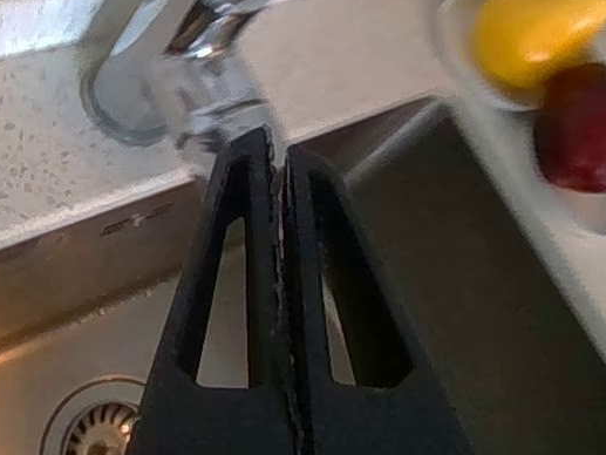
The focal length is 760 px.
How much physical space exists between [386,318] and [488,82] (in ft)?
1.682

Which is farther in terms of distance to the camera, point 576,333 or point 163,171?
point 576,333

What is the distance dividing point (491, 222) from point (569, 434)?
0.163 metres

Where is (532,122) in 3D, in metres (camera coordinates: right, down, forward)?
(0.165, -0.078, 0.583)

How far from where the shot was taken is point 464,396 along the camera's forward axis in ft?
2.091

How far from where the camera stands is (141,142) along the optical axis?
38.0 centimetres

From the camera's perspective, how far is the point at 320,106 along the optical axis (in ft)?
1.573

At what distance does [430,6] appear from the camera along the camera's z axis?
1.984 feet

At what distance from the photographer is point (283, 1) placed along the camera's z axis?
0.503m

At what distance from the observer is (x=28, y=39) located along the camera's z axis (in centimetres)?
35.6

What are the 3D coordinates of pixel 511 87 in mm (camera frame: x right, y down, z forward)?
(150, -104, 582)

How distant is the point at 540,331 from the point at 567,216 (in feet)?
0.279

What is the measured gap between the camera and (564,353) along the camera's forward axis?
1.880 ft

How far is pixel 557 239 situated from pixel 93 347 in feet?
1.106

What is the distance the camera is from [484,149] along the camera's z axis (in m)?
0.570

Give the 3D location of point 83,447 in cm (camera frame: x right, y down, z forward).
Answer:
(-15.2, 15.1, 51.4)

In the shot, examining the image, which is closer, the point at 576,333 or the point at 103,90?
the point at 103,90

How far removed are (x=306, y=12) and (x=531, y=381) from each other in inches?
12.50

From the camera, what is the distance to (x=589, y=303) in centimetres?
55.3

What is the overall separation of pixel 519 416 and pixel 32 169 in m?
0.429

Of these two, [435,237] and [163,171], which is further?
[435,237]
